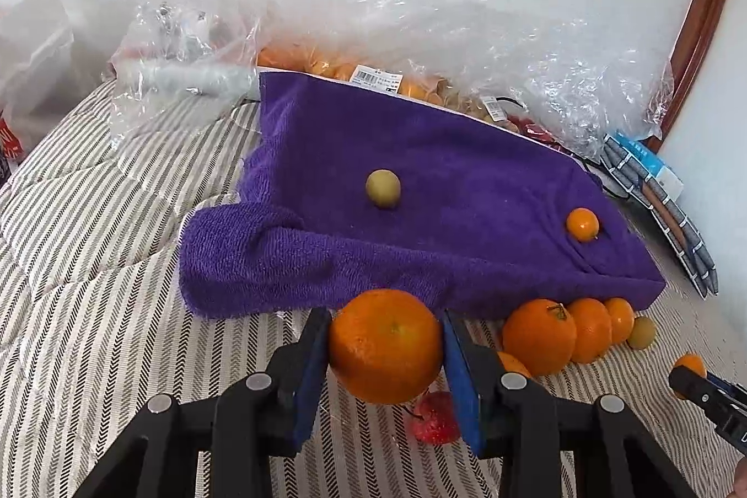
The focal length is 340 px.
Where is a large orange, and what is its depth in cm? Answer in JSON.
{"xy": [385, 345], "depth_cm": 10.0}
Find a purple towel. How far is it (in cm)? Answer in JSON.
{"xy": [446, 224], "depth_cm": 23.6}
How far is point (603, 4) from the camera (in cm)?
37.0
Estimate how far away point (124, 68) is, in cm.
18.0
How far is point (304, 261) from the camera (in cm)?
13.9
